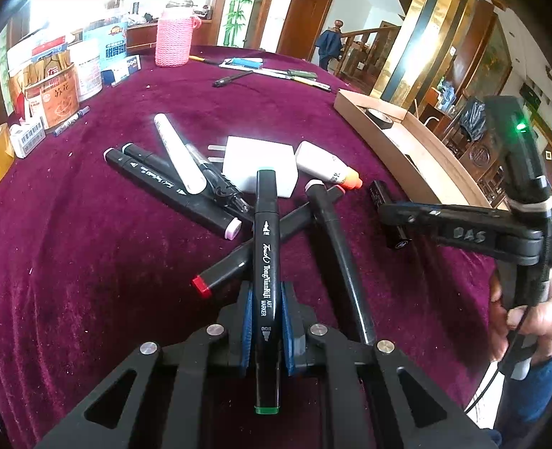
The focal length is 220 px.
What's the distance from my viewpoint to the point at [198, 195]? 14.1 cm
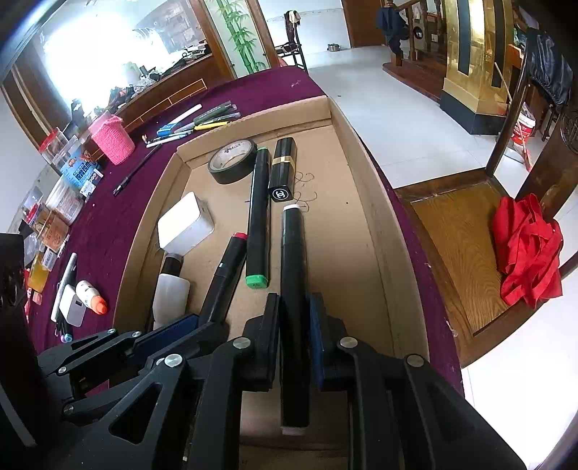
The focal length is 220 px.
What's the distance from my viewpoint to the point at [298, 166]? 20.6 cm
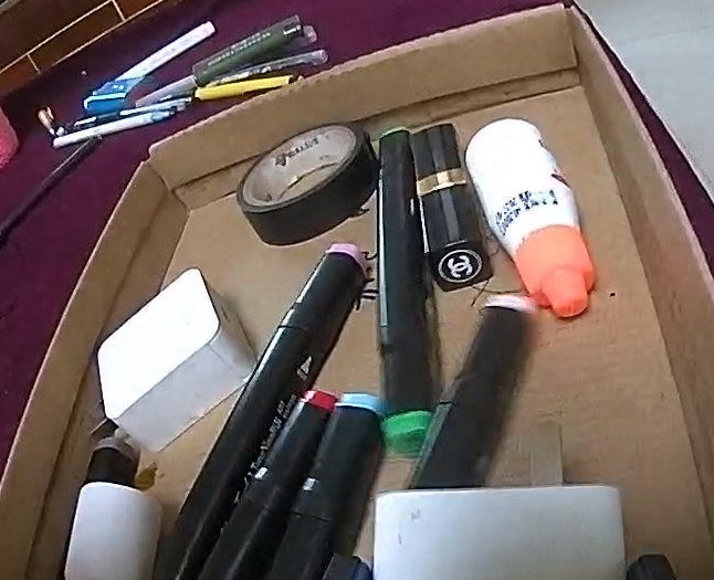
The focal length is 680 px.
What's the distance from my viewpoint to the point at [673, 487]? 13.9 cm
